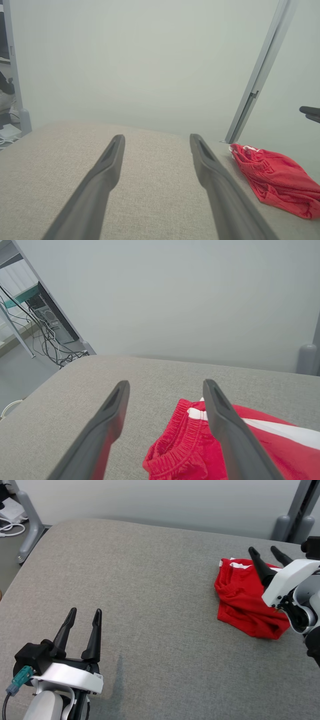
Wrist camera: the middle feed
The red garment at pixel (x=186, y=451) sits 17.1 centimeters from the camera.
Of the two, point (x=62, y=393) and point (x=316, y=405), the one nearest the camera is point (x=316, y=405).
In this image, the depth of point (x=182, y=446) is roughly 17.6 centimeters.
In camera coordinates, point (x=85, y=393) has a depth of 39.3 centimeters.
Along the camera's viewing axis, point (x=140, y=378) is 36.9 centimeters out.
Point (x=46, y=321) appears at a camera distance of 133.8 centimeters.
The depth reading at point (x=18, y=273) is 181.7 centimeters.
